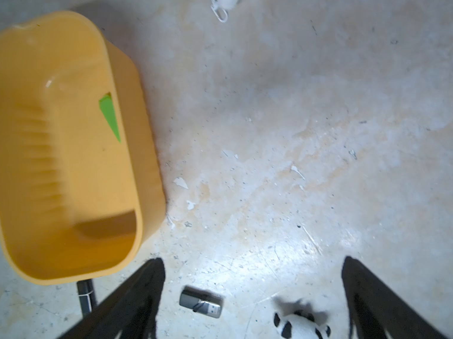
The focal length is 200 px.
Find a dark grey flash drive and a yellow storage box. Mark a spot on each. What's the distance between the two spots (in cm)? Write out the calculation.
Dark grey flash drive: at (205, 303), depth: about 24.7 cm
Yellow storage box: at (72, 175), depth: about 27.0 cm
Gap across the image: about 23.6 cm
Depth gap = 27.0 - 24.7 = 2.3 cm
Distance = sqrt(gap across the image^2 + depth gap^2) = sqrt(23.6^2 + 2.3^2) = 23.7 cm
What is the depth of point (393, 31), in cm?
21.6
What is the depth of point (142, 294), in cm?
8.7
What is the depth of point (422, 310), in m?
0.22
